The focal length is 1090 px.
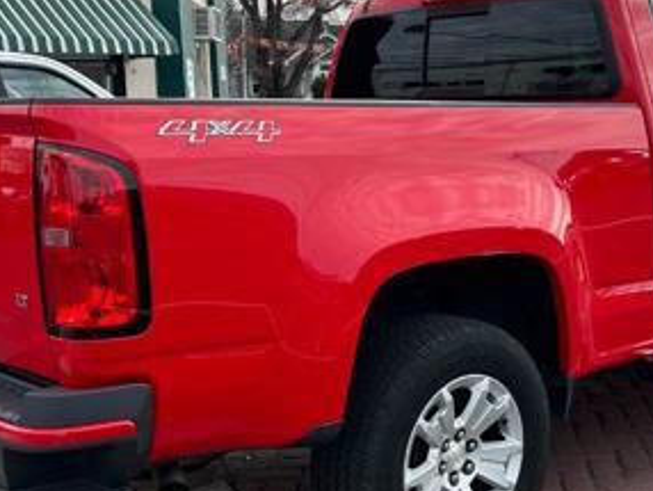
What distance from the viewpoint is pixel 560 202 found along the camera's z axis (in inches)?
133

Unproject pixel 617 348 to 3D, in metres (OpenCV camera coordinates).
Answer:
(0.99, 0.35, 3.64)

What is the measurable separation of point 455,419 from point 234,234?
98cm

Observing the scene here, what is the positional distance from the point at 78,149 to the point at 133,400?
0.59 metres

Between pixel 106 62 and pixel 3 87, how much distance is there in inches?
334

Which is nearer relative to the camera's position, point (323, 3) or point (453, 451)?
point (453, 451)

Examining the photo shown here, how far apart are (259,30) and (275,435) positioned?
96.2ft

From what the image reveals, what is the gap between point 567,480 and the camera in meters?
4.15

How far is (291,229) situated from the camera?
9.01 ft

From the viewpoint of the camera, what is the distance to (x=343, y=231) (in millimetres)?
2836

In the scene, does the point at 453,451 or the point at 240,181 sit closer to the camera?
the point at 240,181

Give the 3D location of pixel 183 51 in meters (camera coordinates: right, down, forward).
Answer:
(-2.15, -2.94, 16.80)

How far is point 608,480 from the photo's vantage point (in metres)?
4.13

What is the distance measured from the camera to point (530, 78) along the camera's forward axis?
159 inches

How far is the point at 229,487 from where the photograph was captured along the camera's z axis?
4.19 metres

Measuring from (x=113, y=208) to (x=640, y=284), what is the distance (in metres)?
1.96

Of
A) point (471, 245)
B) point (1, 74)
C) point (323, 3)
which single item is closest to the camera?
point (471, 245)

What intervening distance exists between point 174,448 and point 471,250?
1.03m

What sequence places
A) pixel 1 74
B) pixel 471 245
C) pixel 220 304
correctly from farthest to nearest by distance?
pixel 1 74
pixel 471 245
pixel 220 304

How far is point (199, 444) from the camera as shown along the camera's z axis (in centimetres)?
274

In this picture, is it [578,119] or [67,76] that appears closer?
[578,119]

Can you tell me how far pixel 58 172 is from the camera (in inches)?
99.1

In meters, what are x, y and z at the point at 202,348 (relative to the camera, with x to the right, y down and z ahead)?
(-0.30, 0.25, 2.66)
